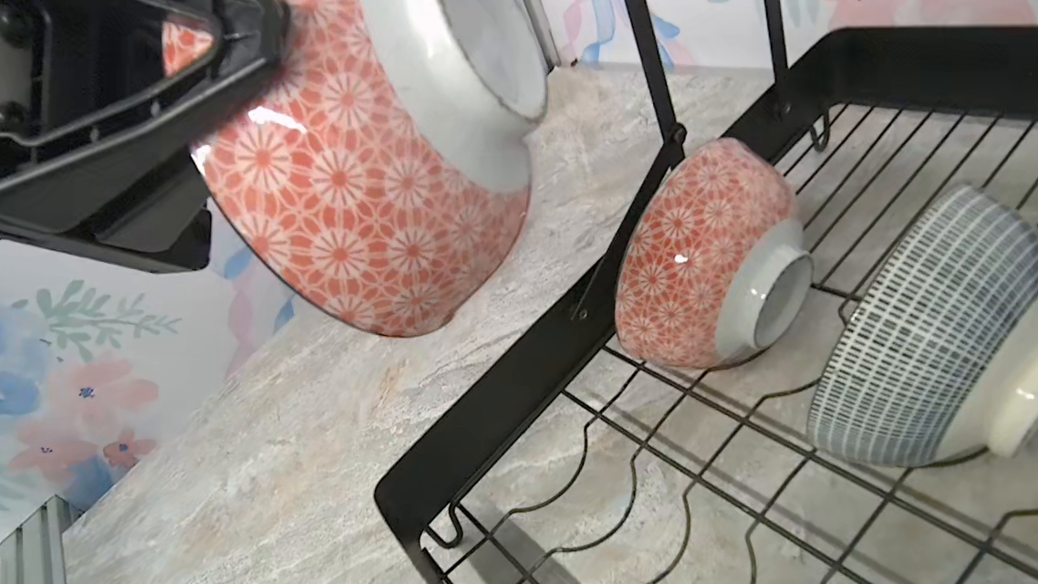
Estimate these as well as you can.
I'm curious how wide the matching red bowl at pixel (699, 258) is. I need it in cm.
Approximately 9.1 cm.
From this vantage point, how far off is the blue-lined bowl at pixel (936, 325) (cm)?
Approximately 21.4 cm.
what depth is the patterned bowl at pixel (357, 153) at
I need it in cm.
Approximately 14.1 cm.
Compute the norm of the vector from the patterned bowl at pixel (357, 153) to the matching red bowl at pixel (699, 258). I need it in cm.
Approximately 18.8 cm.
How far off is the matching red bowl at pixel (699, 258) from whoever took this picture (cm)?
Approximately 28.3 cm.
